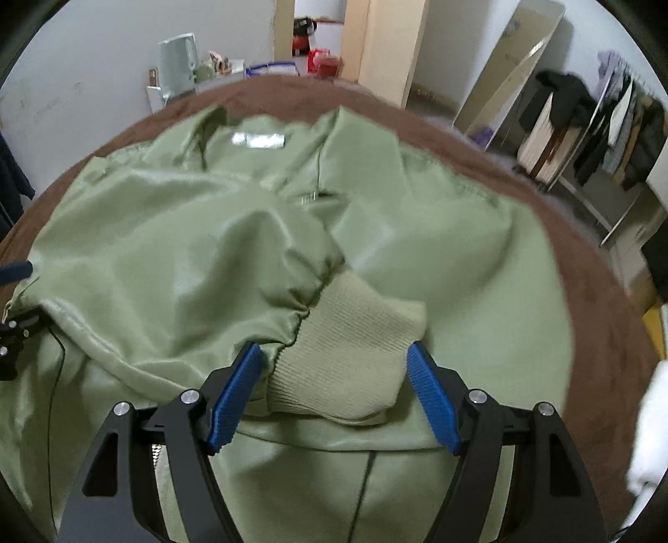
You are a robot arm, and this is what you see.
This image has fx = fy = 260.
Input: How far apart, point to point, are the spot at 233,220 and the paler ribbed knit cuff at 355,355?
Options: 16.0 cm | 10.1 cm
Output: 10.1 cm
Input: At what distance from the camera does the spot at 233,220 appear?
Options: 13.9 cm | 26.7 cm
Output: 13.9 cm
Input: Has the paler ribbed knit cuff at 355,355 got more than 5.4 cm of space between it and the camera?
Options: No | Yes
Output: Yes
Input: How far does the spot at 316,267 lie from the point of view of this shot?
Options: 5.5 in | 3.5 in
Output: 5.5 in
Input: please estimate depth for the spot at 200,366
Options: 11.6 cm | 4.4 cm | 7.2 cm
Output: 11.6 cm
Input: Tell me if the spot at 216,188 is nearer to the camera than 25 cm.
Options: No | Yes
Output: Yes
